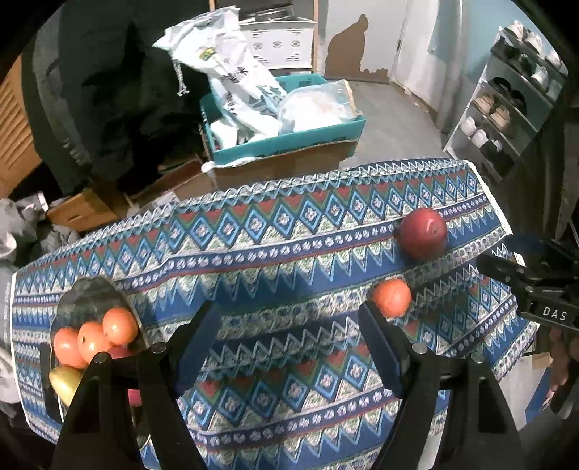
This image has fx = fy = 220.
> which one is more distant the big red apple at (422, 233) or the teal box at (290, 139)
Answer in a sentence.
The teal box is the farther one.
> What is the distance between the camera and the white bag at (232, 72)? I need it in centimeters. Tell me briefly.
Roughly 32.5 cm.
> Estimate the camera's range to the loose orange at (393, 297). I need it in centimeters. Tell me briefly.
Roughly 21.9 cm.
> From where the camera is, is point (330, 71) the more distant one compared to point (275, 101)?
yes
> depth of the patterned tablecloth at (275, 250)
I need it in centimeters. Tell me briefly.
Roughly 27.7 cm from the viewpoint.
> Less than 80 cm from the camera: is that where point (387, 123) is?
no
